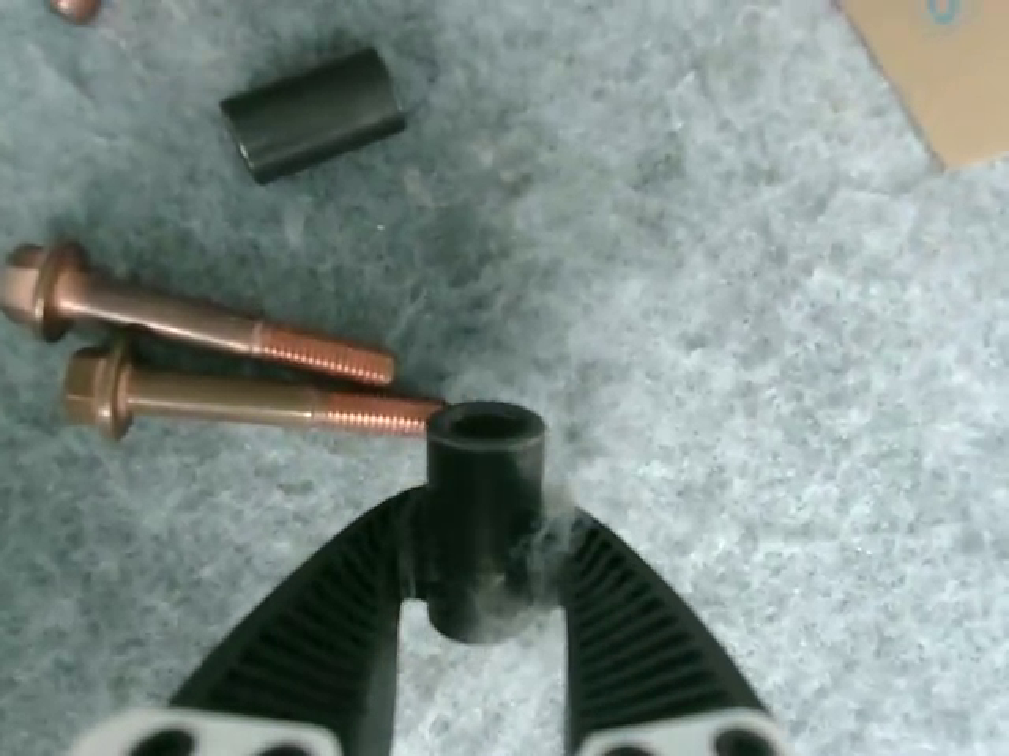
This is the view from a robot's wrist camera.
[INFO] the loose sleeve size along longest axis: 1.3 in
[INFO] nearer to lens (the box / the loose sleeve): The loose sleeve
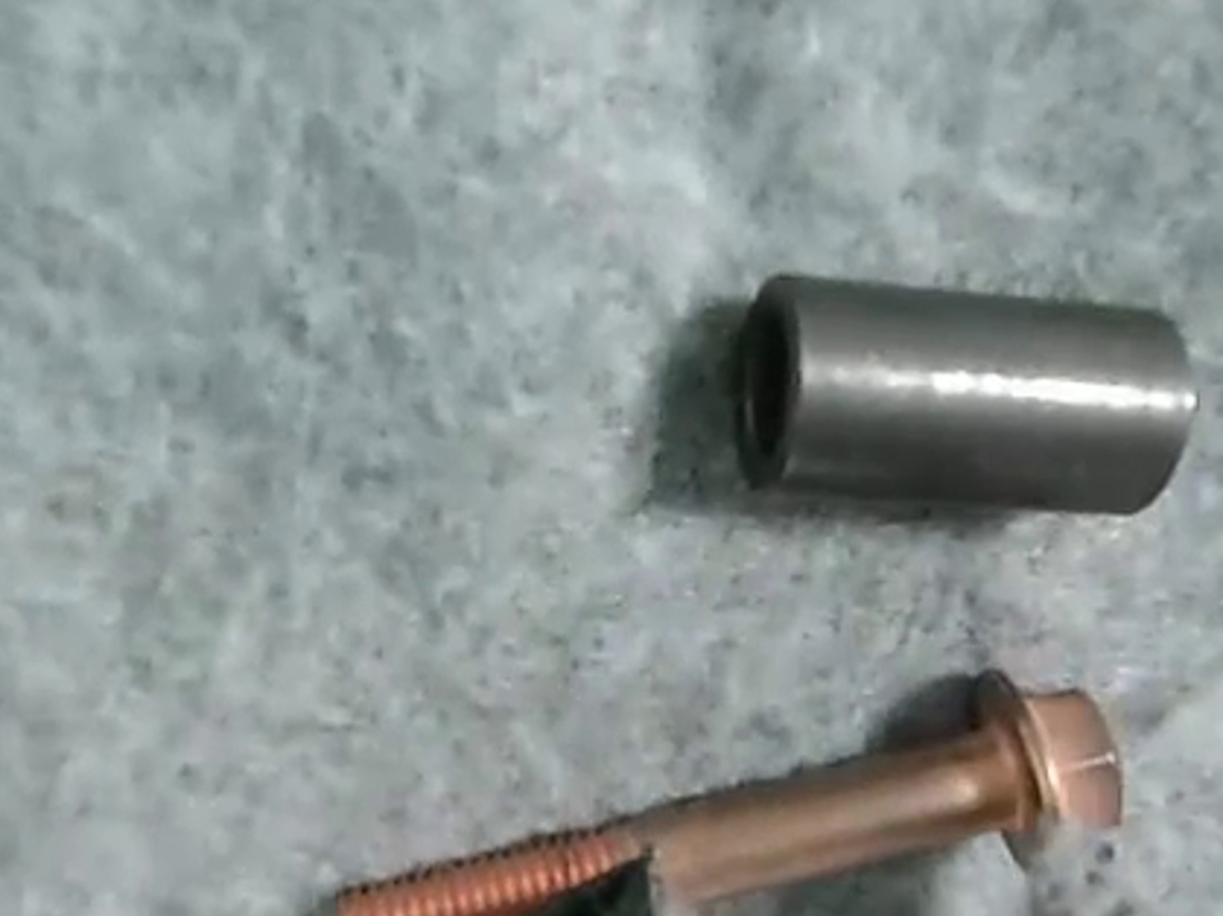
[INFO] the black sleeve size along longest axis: 1.4 in
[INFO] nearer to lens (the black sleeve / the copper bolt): The black sleeve
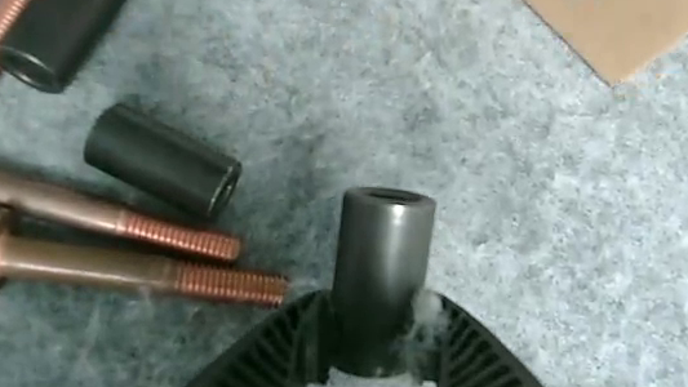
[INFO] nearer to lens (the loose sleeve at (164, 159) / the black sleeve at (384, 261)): The black sleeve
